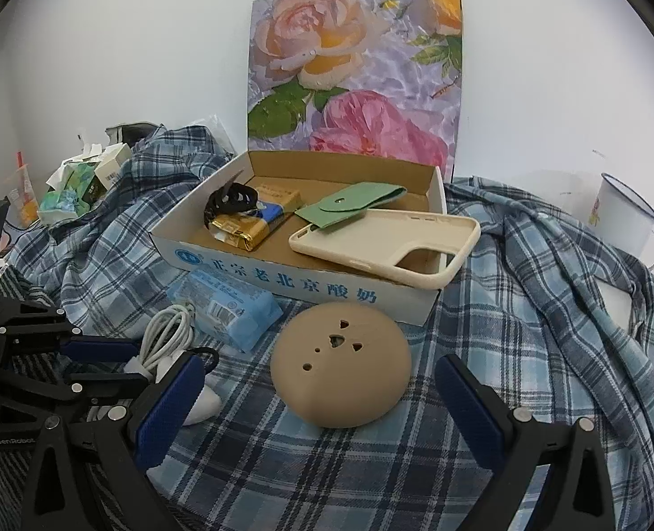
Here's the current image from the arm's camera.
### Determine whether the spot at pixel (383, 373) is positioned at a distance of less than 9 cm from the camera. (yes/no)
No.

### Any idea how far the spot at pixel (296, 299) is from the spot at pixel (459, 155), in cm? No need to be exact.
31 cm.

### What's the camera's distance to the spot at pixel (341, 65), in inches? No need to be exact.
11 in.

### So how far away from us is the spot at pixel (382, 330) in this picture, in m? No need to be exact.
0.16 m.

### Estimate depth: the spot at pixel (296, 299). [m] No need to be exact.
0.20 m.

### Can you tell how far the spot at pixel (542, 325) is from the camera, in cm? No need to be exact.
16 cm.

